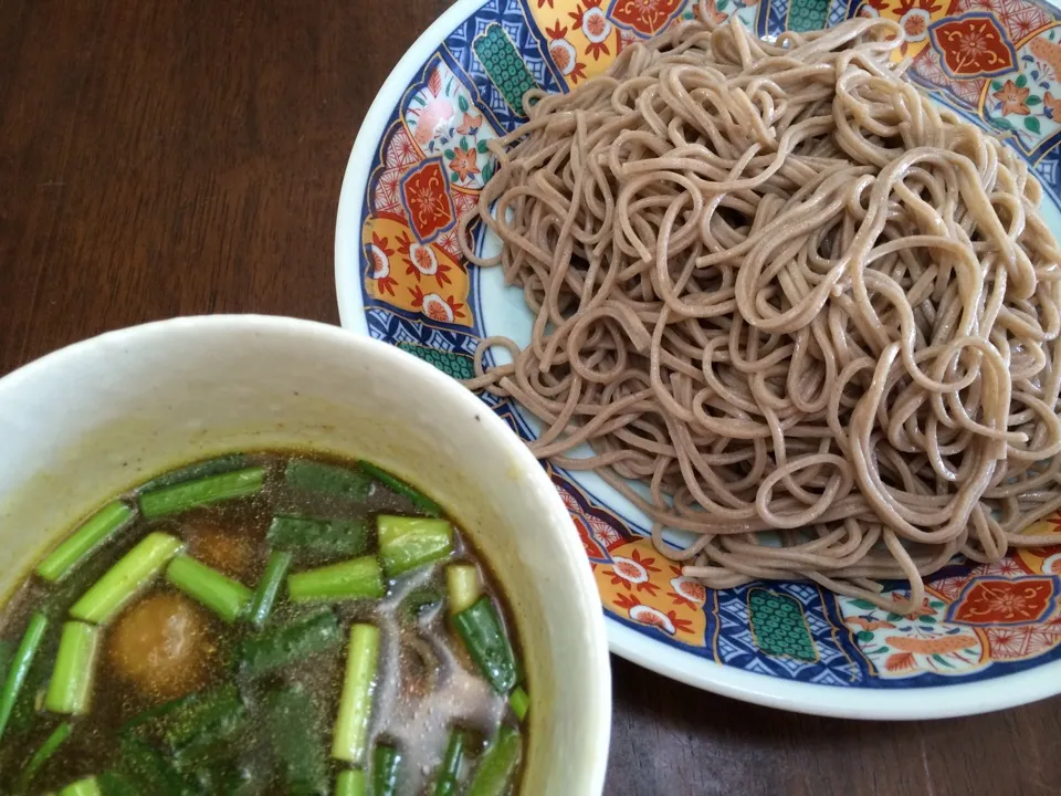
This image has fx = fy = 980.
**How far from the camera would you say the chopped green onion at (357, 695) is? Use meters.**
0.213

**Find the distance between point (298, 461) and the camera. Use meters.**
0.235

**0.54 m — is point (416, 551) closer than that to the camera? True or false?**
True

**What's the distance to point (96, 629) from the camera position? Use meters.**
0.216

